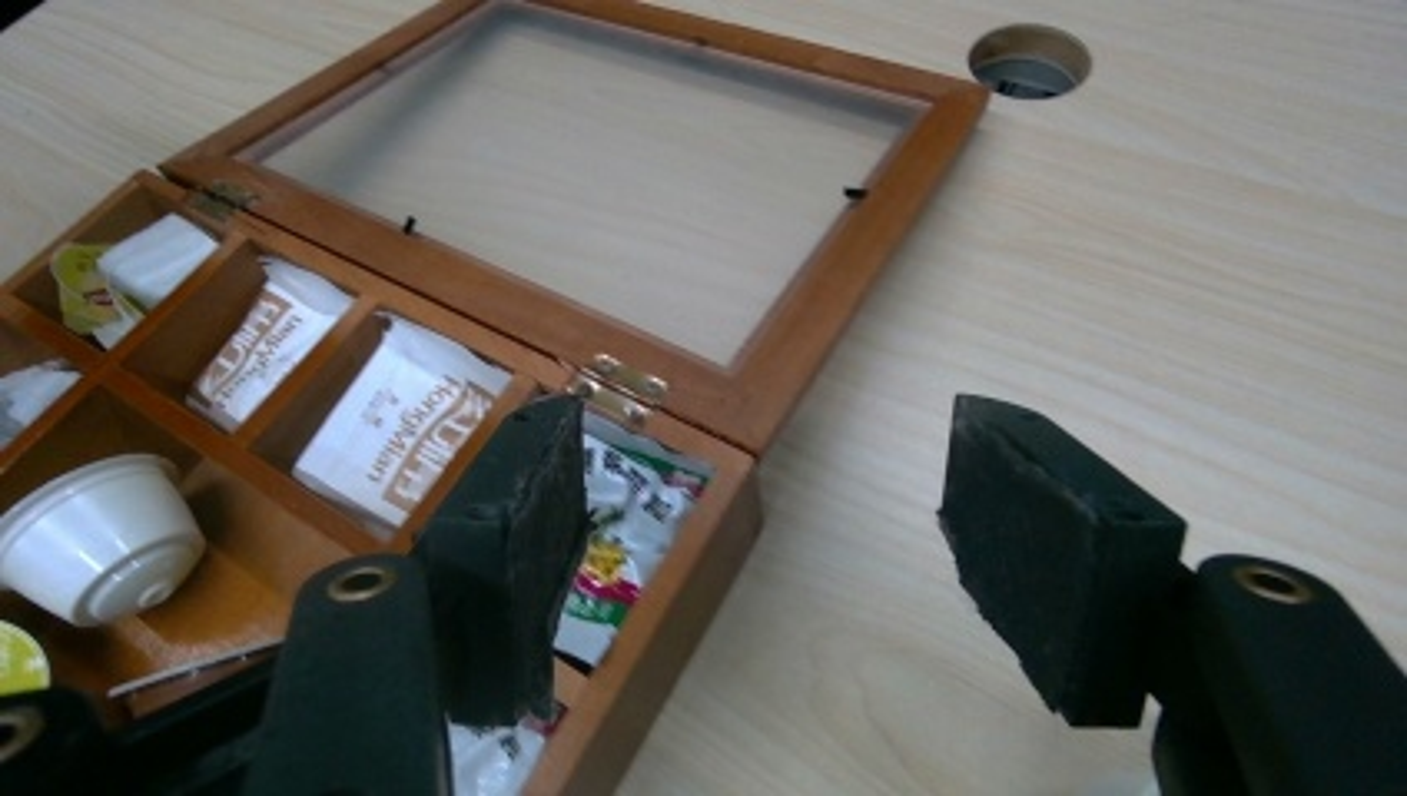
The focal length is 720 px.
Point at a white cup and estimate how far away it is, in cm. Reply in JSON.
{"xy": [101, 535], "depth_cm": 20.2}
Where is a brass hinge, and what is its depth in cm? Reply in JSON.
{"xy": [618, 389], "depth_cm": 19.3}
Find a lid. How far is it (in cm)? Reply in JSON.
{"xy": [638, 174], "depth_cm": 30.3}
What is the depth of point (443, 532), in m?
0.067
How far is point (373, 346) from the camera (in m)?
0.220
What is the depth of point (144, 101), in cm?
37.5
